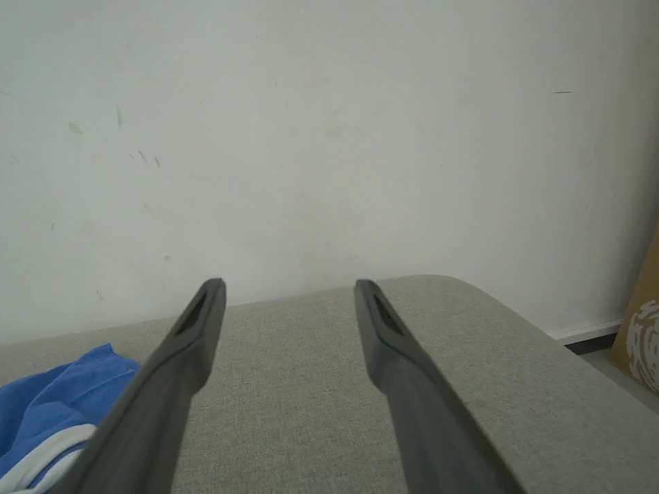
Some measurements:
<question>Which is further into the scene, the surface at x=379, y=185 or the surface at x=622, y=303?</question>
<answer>surface at x=622, y=303</answer>
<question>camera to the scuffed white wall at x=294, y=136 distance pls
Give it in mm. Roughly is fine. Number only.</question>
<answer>494</answer>
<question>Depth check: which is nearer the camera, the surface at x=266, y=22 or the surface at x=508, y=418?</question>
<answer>surface at x=508, y=418</answer>
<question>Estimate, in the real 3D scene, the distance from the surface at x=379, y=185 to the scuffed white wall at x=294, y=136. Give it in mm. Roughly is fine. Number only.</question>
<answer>160</answer>
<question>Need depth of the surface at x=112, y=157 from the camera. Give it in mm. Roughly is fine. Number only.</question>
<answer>444</answer>
